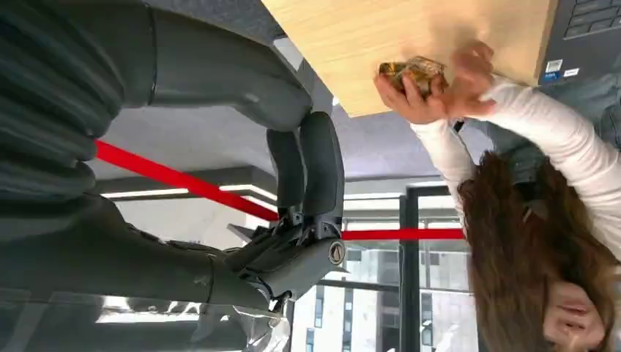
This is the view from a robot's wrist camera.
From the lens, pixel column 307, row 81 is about 1.508 m away.
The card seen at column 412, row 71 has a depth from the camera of 0.488 m.
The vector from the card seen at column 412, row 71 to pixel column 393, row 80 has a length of 0.031 m.
